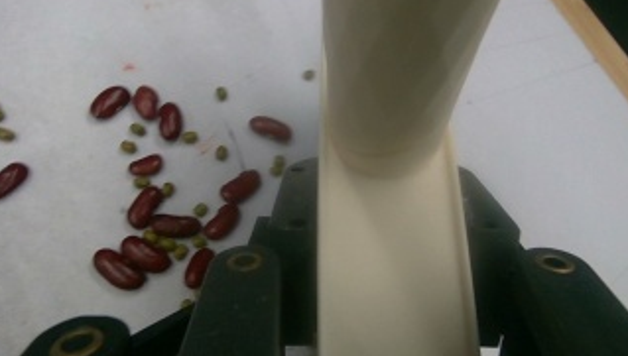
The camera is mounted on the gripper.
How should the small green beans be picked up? Gently, one at a time
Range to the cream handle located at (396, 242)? ~78 mm
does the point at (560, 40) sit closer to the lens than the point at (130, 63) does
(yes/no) No
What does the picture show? A dark gripper holds a cream-coloured tool over a pale surface scattered with dark red beans and small green beans.
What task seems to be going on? Scooping up scattered beans
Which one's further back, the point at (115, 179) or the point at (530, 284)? The point at (115, 179)
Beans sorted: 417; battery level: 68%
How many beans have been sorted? 417 beans
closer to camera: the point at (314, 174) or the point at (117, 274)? The point at (314, 174)
